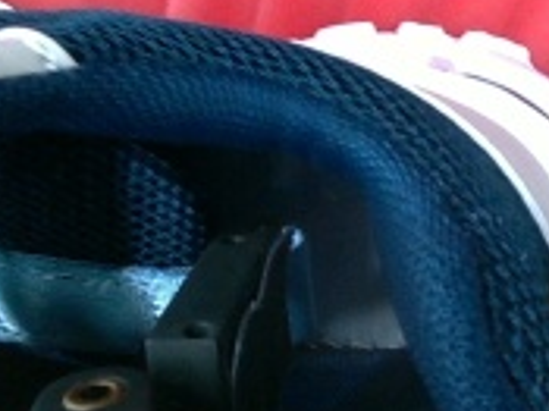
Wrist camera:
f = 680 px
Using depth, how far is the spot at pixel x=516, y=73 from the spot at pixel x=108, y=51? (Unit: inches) 3.4 inches
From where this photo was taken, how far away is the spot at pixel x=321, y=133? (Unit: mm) 84 millimeters
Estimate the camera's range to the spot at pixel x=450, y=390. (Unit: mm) 74 millimeters
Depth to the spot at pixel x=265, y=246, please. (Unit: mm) 95 millimeters
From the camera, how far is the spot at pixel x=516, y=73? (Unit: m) 0.146 meters
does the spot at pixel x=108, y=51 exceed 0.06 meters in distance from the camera yes
